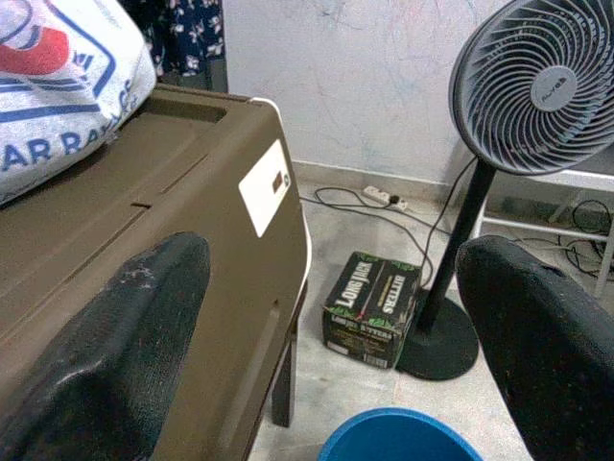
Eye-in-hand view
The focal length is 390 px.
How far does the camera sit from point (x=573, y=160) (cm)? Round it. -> Roughly 57 cm.
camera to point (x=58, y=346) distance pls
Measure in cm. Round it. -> Roughly 6 cm.
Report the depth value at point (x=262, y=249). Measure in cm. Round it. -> Roughly 32 cm.
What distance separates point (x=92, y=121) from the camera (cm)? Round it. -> Roughly 25 cm.
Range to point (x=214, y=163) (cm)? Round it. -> Roughly 27 cm.
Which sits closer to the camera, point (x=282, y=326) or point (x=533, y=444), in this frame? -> Point (x=533, y=444).
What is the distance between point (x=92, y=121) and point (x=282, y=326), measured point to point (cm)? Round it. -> Roughly 23 cm.
